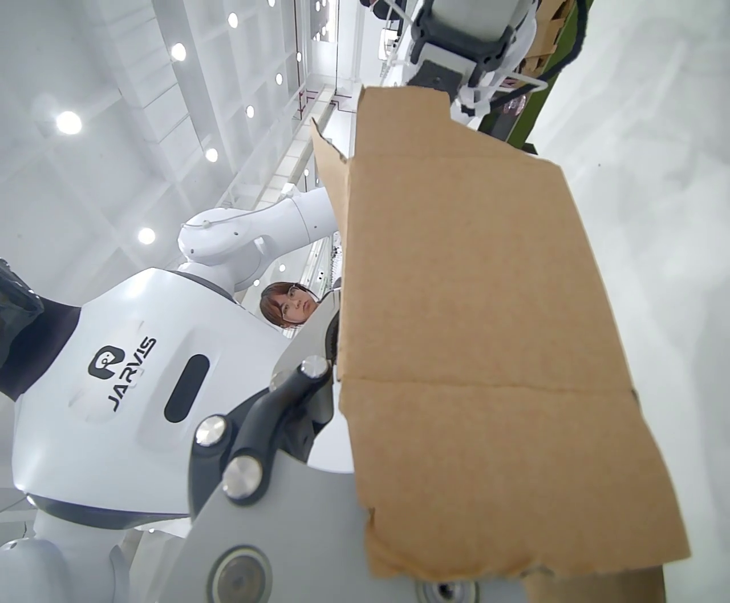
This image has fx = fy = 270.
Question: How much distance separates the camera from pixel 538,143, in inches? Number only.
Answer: 15.4

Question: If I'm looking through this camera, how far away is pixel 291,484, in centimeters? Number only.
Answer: 5.7

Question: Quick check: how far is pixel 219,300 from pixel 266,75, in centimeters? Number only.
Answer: 679.0

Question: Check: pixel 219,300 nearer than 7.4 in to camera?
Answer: No.

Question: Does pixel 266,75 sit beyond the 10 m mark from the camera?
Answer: No.

